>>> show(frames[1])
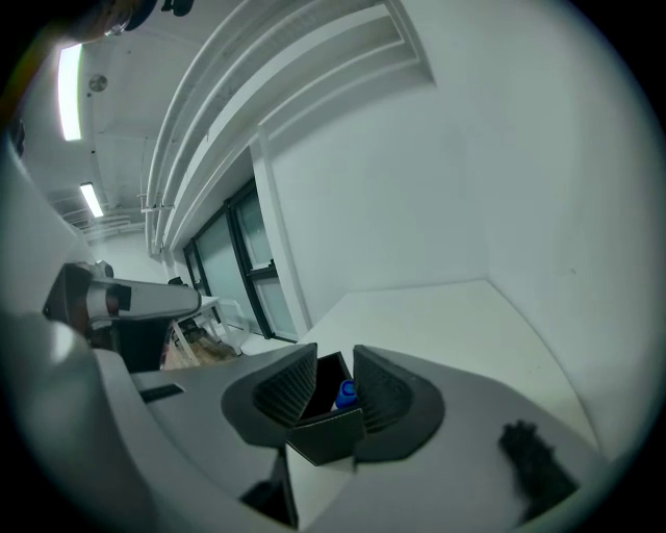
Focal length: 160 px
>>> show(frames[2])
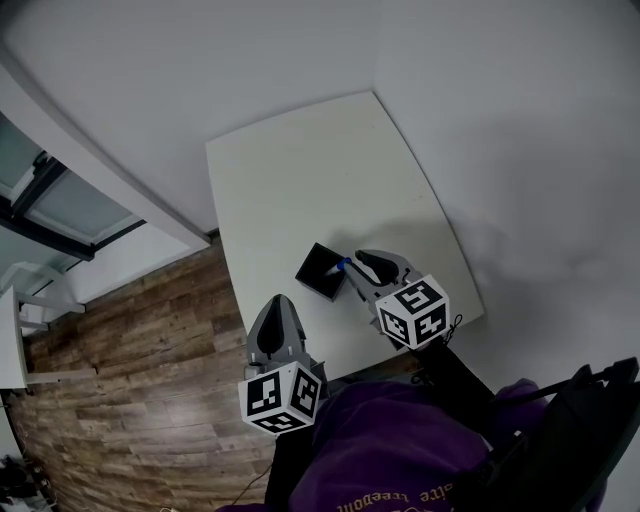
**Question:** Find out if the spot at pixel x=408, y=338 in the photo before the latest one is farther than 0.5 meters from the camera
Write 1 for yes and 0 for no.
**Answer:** 0

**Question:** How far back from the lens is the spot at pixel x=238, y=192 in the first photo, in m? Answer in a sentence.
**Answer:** The z-distance from the camera to the spot at pixel x=238, y=192 in the first photo is 1.369 meters.

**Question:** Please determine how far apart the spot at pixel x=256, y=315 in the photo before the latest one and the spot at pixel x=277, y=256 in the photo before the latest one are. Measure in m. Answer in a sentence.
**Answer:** Measured point to point, the spot at pixel x=256, y=315 in the photo before the latest one and the spot at pixel x=277, y=256 in the photo before the latest one are 1.183 meters apart.

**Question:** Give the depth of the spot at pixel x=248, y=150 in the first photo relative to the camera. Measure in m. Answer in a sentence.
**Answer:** In camera coordinates, the spot at pixel x=248, y=150 in the first photo has a depth of 0.851 meters.

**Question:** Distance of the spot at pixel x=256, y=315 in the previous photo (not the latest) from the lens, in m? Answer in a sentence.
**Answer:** The estimated depth of the spot at pixel x=256, y=315 in the previous photo (not the latest) from the camera is 1.696 meters.

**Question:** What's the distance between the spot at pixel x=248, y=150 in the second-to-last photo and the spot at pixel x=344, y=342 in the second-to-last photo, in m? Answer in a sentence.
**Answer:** The distance of the spot at pixel x=248, y=150 in the second-to-last photo from the spot at pixel x=344, y=342 in the second-to-last photo is about 1.276 meters.

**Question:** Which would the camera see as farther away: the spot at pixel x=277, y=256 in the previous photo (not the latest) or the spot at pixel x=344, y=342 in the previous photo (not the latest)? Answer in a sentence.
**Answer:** Of the pair the spot at pixel x=277, y=256 in the previous photo (not the latest) and the spot at pixel x=344, y=342 in the previous photo (not the latest), the one farther out is the spot at pixel x=277, y=256 in the previous photo (not the latest).

